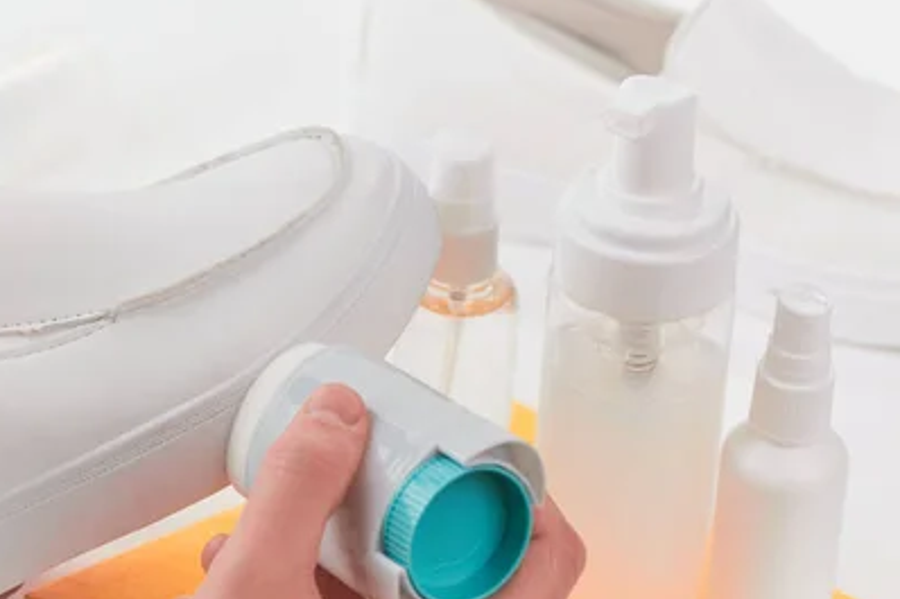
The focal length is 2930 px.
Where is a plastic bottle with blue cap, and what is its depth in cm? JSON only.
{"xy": [405, 487], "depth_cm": 75.4}
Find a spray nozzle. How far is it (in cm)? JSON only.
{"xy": [464, 209], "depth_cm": 87.6}
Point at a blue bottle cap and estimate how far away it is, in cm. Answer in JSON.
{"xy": [457, 530], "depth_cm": 76.6}
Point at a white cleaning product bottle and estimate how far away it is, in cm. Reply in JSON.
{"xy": [638, 367], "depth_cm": 82.5}
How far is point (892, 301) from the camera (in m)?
1.001
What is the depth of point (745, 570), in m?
0.840
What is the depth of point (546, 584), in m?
0.776
